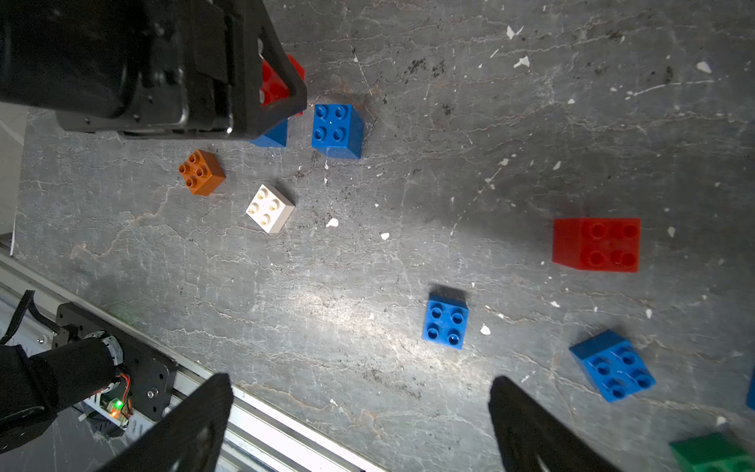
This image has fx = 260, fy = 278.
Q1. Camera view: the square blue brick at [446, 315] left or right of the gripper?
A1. right

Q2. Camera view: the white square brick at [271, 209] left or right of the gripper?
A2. left

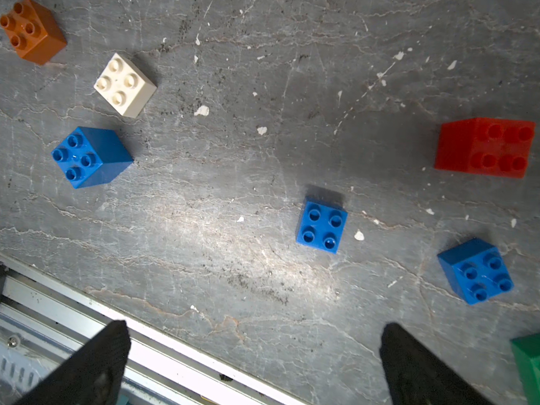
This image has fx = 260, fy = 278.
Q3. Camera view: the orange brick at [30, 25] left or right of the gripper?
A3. left

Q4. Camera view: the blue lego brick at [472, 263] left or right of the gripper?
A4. right

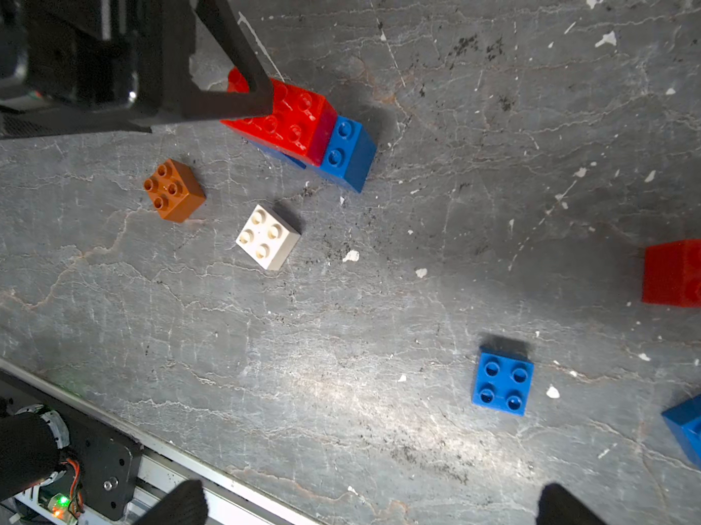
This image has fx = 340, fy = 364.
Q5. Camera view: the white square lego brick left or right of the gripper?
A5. left

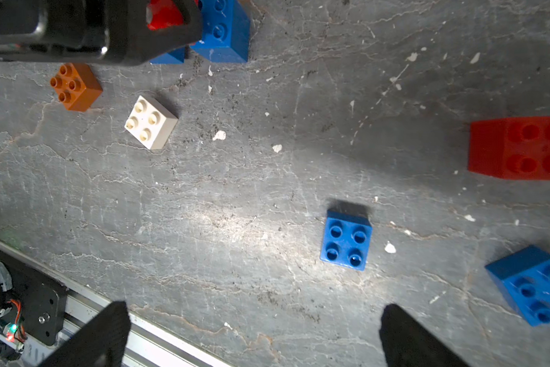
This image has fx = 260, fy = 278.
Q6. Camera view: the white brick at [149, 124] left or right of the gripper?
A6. left

